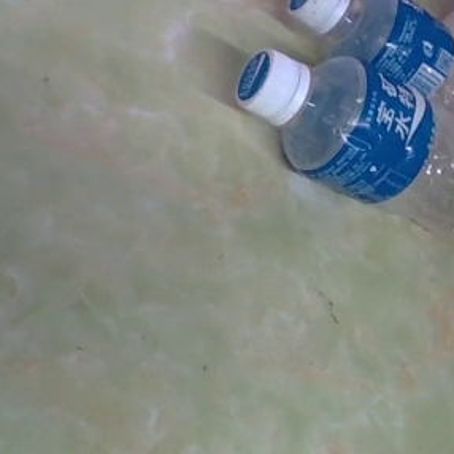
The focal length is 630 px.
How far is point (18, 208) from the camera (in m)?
0.221
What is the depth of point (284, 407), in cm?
25.4
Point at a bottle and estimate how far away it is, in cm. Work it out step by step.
Position in the image: (359, 134)
Endpoints: (349, 194), (403, 86)
Apparent size = √((403 - 349)² + (194 - 86)²) = 121 px
Actual size ≈ 5.7 cm
Distance = focal length × actual size / apparent size = 630 × 5.7 / 121 = 29.7 cm
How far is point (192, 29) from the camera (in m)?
0.320
